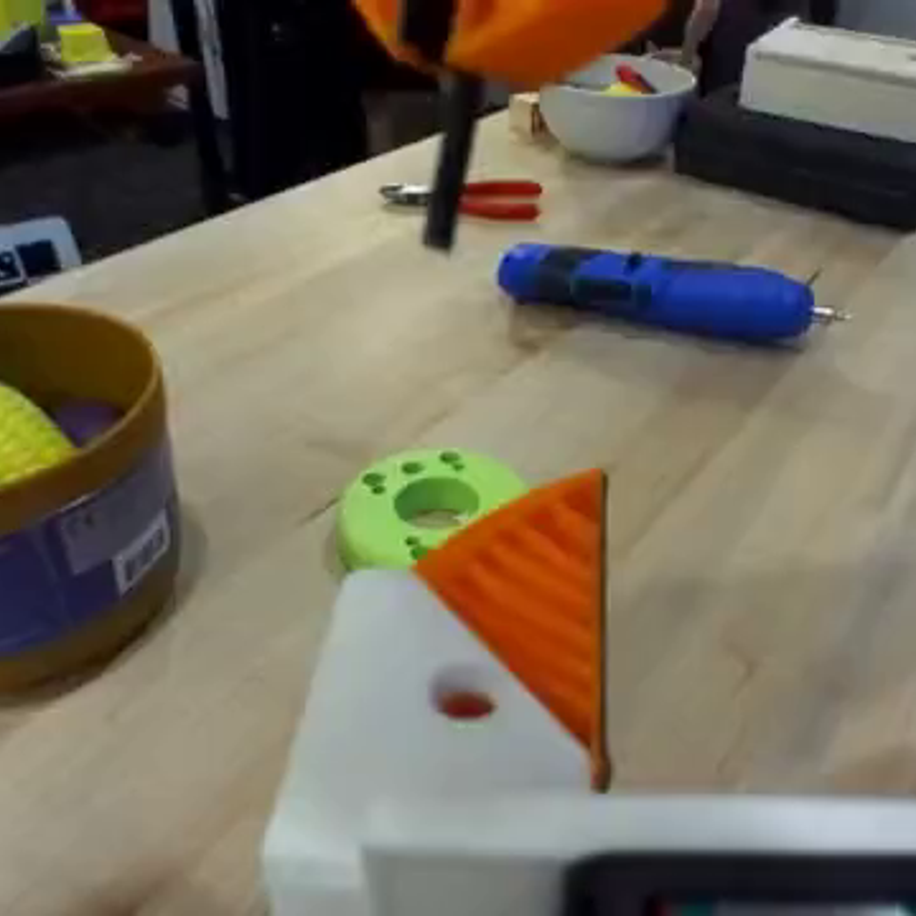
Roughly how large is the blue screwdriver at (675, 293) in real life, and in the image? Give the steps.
Actual size ≈ 23.8 cm
Endpoints: (499, 268), (847, 318)
Size in pixels = √((847 − 499)² + (318 − 268)²) = 352 px
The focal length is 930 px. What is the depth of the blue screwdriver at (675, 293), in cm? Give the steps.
Distance = focal length × actual size ÷ size in pixels = 930 × 23.8 ÷ 352 = 62.9 cm
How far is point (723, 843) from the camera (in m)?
0.100
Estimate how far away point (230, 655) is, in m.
0.367
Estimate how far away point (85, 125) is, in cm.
361.4
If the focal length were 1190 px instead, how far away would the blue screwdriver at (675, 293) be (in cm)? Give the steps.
Distance = focal length × actual size ÷ size in pixels = 1190 × 23.8 ÷ 352 = 80.5 cm
